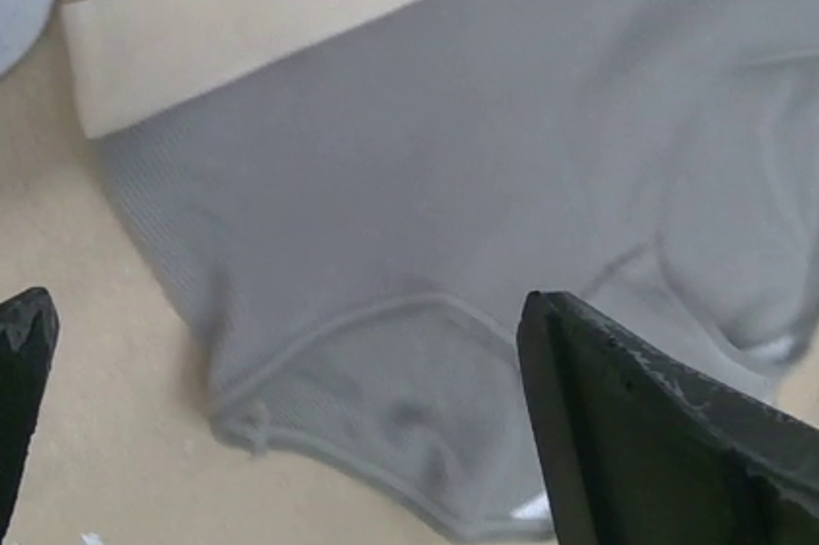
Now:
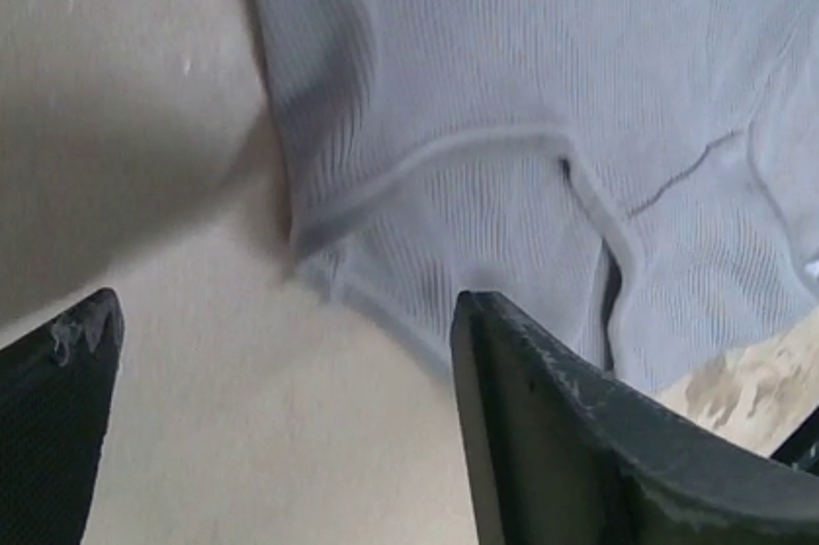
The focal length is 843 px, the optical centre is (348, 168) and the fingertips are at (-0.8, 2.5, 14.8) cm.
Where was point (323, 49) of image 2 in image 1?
[209, 290]
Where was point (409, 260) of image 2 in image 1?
[327, 412]
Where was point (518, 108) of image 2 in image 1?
[392, 286]
